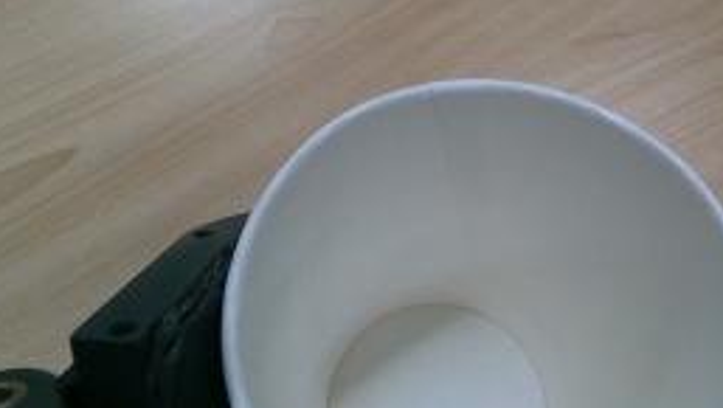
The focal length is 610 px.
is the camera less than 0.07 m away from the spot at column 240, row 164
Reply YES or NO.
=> NO.
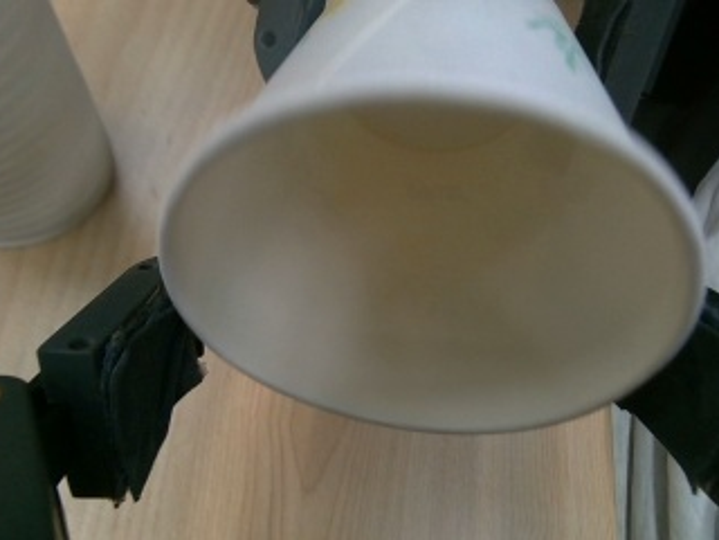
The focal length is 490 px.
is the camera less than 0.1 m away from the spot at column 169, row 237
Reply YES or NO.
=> YES.
